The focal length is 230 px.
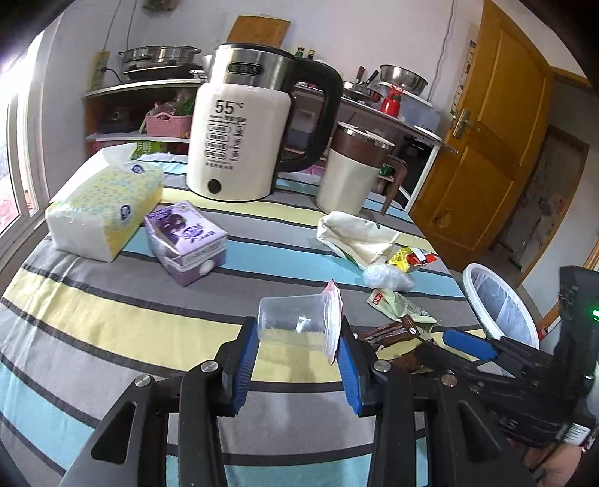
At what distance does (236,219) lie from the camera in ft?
0.89

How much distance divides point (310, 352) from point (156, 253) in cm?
16.0

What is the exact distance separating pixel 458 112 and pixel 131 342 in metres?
1.43

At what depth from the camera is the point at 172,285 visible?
17.5cm

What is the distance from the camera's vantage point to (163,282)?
0.571 ft

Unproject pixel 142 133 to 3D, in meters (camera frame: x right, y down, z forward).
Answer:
(-0.721, -0.600, 0.771)

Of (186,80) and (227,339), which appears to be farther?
(186,80)

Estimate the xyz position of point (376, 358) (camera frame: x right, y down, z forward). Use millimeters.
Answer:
(33, 40, 86)

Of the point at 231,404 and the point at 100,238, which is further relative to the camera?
the point at 100,238

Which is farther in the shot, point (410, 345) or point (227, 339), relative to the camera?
point (410, 345)

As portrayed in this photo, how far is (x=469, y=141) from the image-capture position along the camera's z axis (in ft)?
2.78

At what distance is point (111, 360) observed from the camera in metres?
0.11

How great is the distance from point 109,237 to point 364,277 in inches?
9.76

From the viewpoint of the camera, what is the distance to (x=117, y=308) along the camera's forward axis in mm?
140

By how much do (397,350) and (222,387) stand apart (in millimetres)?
167

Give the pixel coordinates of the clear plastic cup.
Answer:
[295,324]

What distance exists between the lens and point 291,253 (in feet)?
0.82

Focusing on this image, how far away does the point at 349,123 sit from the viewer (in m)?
1.16
